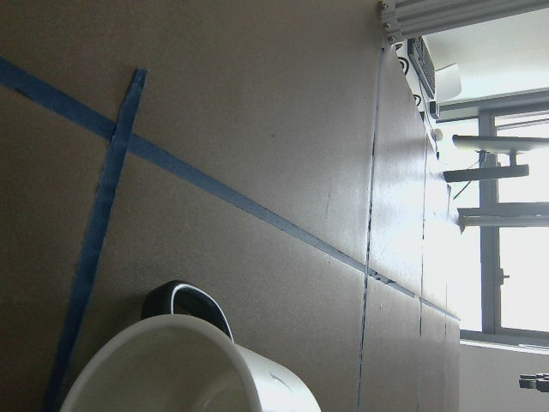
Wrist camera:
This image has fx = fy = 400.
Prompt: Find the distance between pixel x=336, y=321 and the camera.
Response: Its depth is about 43.0 cm.

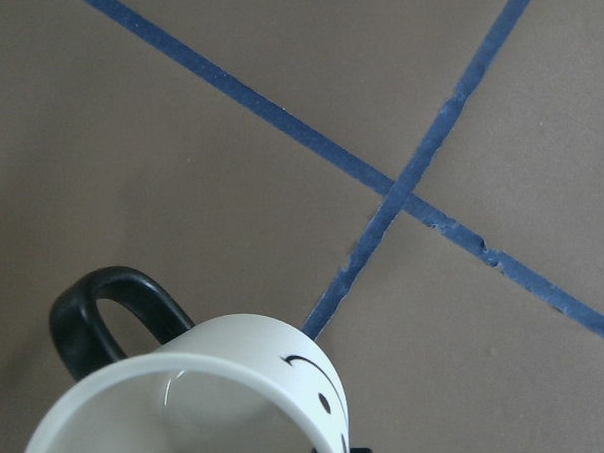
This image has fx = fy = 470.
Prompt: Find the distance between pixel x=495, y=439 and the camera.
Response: Its depth is about 22.8 cm.

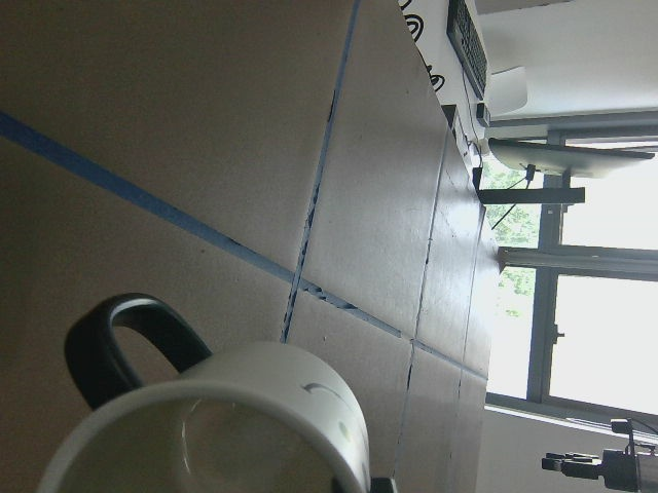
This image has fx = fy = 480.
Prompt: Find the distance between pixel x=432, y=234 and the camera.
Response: Its depth is about 80.9 cm.

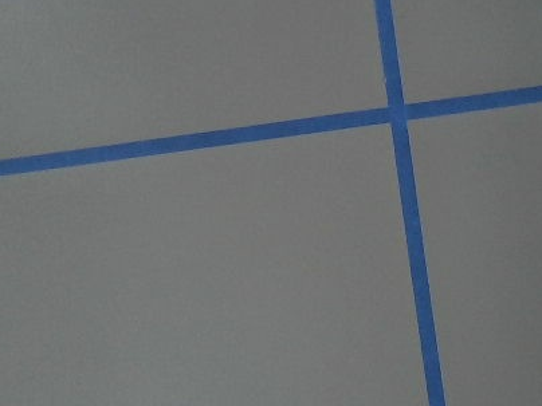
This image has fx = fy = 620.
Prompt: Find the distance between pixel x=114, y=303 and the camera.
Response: Its depth is about 39.5 cm.

